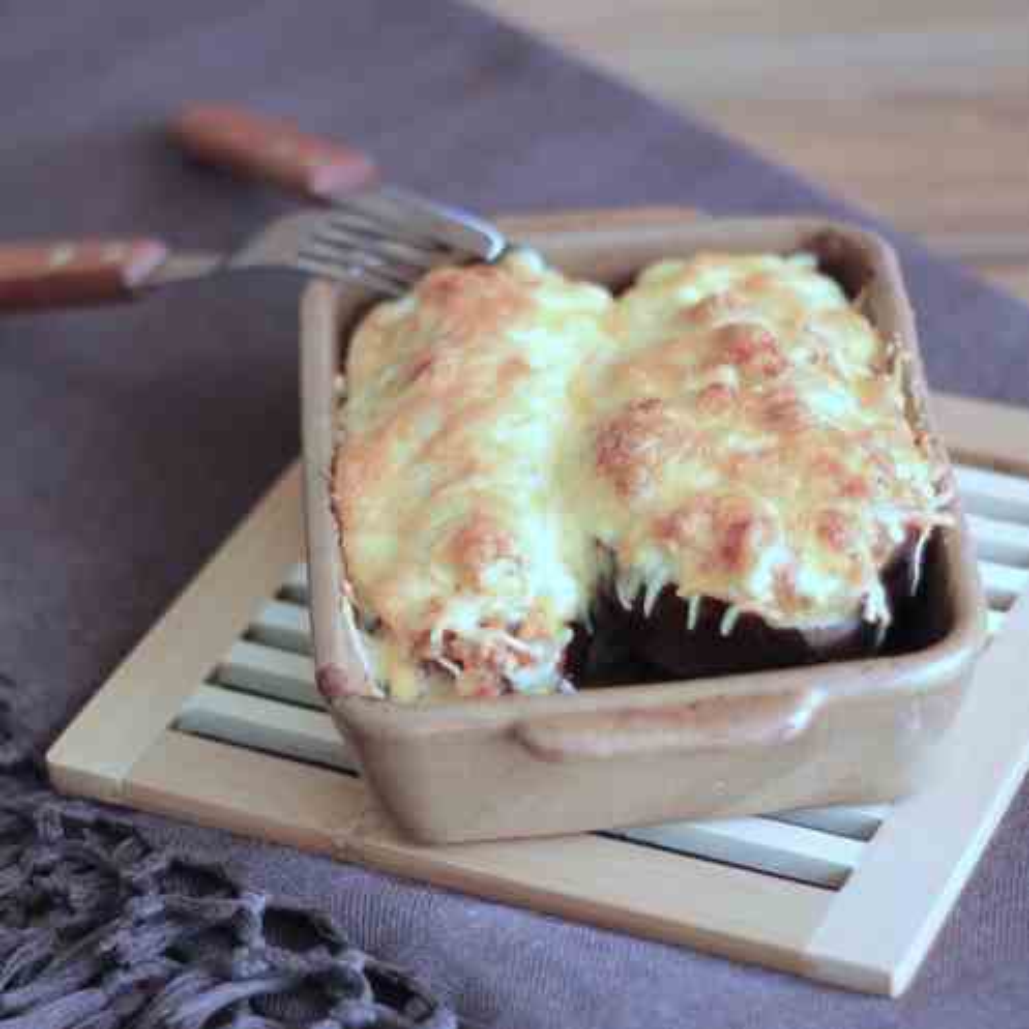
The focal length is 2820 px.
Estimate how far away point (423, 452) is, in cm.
59.6
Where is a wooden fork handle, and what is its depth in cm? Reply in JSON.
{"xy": [272, 152], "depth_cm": 80.1}
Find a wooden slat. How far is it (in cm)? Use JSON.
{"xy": [487, 864], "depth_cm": 57.0}
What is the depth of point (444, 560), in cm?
56.9
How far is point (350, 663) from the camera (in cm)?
55.5
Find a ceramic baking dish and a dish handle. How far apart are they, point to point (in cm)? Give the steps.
Ceramic baking dish: at (651, 721), depth: about 53.8 cm
Dish handle: at (671, 727), depth: about 53.7 cm
Gap in the image plane: about 0.4 cm
Depth gap = 53.8 - 53.7 = 0.1 cm
Total distance = sqrt(gap in the image plane^2 + depth gap^2) = sqrt(0.4^2 + 0.1^2) = 0.4 cm
